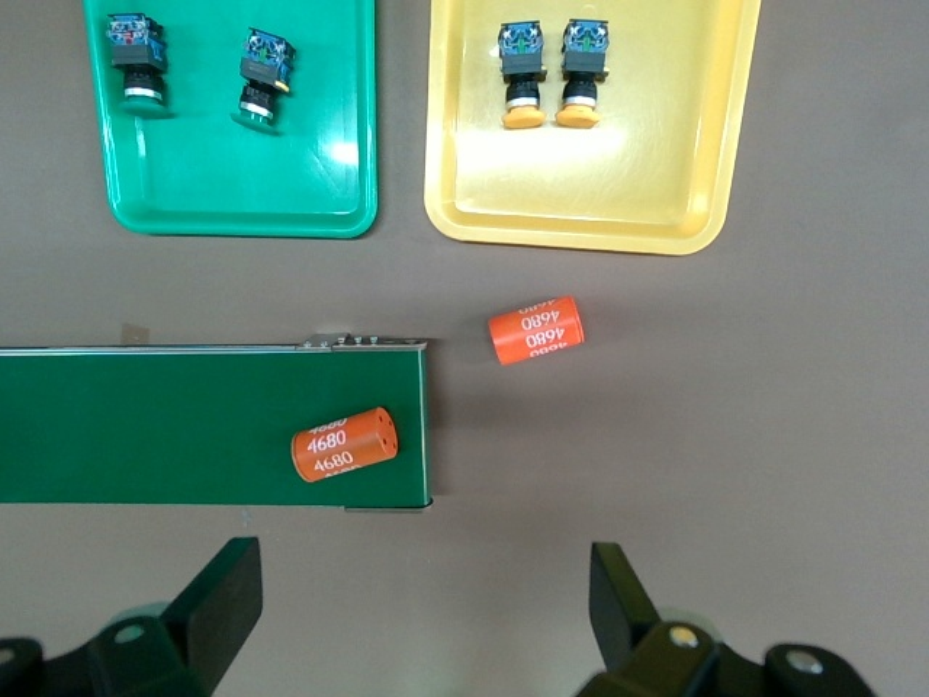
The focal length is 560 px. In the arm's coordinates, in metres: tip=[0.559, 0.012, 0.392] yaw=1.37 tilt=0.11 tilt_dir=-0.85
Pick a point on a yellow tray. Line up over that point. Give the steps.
Yellow tray: pixel (640, 182)
Spot straight below the gripper: (479, 330)
Offset right in the picture: about 0.149 m
Offset up in the picture: about 0.136 m
Picture right, in the arm's axes = (cos(yaw), sin(yaw)) = (cos(1.37), sin(1.37)) = (0.199, 0.980)
Picture up, in the arm's axes = (-sin(yaw), cos(yaw)) = (-0.980, 0.199)
Move = offset right * picture right + offset up * picture up = 0.149 * (0.199, 0.980) + 0.136 * (-0.980, 0.199) = (-0.104, 0.173) m
Goal = tip + move = (0.559, 0.012) + (-0.104, 0.173) = (0.455, 0.185) m
Length of the move = sqrt((-0.104)^2 + 0.173^2) = 0.202 m
Lined up already (within 0.02 m)? 0.202 >= 0.02, so no
